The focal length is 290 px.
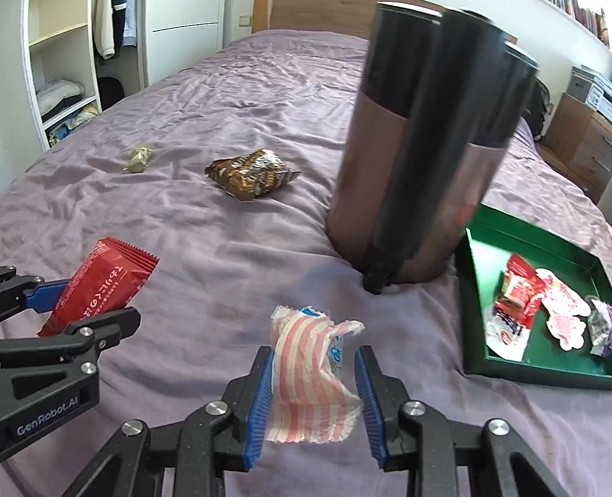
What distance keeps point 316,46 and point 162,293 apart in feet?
4.463

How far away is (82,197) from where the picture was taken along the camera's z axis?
12.07 inches

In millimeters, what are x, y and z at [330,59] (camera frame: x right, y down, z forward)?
(96, -809, 1030)

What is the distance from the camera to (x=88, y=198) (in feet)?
1.004

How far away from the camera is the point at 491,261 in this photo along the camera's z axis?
293 millimetres

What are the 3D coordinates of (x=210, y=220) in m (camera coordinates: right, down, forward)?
(-0.100, -0.031, 0.290)

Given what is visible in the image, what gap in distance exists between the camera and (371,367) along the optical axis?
0.328 feet

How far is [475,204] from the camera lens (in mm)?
213

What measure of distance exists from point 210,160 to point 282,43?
3.873 ft

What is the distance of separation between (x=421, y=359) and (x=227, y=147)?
1.160ft

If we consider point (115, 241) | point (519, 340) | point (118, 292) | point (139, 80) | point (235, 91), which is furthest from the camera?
point (139, 80)

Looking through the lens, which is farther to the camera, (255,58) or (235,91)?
(255,58)

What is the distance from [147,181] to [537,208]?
62.6 cm

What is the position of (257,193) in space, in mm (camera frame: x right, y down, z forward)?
(-53, -61, 313)

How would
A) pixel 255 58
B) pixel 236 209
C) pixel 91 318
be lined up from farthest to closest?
pixel 255 58 > pixel 236 209 > pixel 91 318

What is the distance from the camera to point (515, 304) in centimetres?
22.3

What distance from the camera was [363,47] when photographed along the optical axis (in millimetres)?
1124

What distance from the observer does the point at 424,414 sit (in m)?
0.067

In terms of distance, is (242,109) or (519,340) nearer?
(519,340)

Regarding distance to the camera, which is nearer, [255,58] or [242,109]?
[242,109]

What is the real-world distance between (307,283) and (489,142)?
0.181m

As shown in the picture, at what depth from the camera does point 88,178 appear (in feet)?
1.102

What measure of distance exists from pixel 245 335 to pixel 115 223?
21.1 centimetres
